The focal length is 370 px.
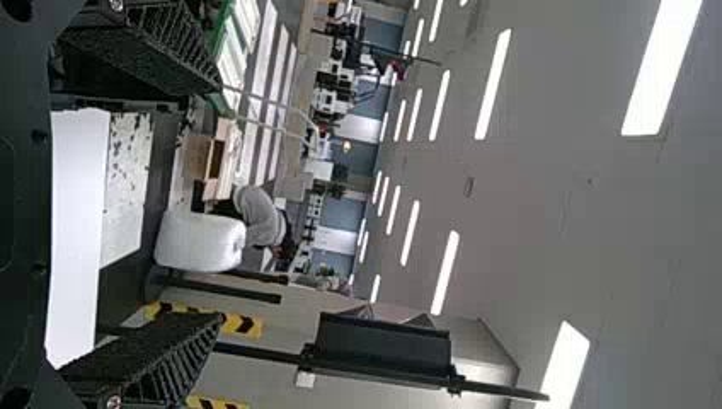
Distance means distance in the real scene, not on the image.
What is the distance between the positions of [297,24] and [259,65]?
7.308 feet

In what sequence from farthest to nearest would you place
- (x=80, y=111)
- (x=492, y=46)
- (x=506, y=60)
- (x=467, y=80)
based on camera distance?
(x=467, y=80)
(x=492, y=46)
(x=506, y=60)
(x=80, y=111)

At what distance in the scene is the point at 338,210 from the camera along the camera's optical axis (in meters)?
12.23

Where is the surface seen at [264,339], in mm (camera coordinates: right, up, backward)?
(-673, -959, -2572)

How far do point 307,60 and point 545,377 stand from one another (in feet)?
20.60

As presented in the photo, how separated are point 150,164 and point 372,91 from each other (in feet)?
34.03

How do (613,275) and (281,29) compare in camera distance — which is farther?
(281,29)

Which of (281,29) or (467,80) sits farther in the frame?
(467,80)

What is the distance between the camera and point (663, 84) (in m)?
1.92

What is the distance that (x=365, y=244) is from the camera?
470.47 inches

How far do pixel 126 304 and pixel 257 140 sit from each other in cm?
308.4

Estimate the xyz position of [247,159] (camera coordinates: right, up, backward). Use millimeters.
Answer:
(-1413, 542, -4600)

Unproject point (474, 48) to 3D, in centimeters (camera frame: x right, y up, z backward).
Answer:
(169.0, 231.0, -550.0)

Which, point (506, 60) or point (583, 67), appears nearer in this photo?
point (583, 67)

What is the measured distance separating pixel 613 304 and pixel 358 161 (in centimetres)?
1037.0

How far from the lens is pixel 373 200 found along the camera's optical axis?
11.75 meters

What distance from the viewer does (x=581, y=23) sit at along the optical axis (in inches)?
113.30

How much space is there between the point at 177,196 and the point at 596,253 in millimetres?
2820

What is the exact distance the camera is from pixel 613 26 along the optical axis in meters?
2.48

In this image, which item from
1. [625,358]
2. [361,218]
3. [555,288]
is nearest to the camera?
[625,358]

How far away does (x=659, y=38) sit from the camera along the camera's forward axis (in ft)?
6.55

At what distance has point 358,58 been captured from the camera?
1003.0 cm

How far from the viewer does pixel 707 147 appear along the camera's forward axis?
64.39 inches
